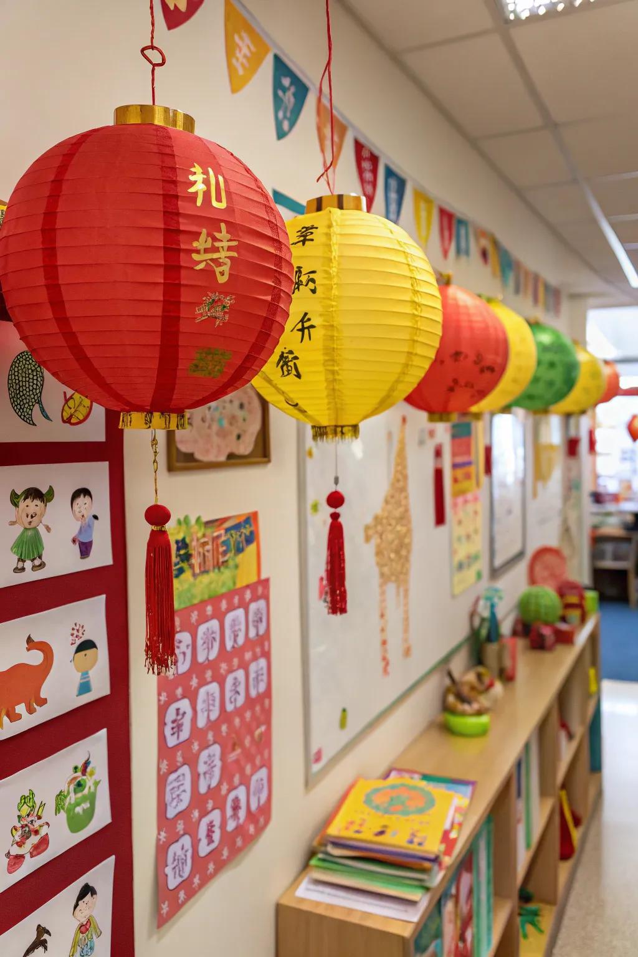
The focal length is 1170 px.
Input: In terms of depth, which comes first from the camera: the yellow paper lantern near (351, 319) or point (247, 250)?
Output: Point (247, 250)
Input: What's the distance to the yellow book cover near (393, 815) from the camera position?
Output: 2.3 m
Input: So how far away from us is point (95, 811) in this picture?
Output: 1.7 m
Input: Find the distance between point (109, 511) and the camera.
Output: 1.7 m
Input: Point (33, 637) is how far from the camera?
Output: 1.6 m
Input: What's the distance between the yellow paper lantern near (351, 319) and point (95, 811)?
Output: 0.8 m
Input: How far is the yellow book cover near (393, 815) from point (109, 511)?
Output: 1.0 m
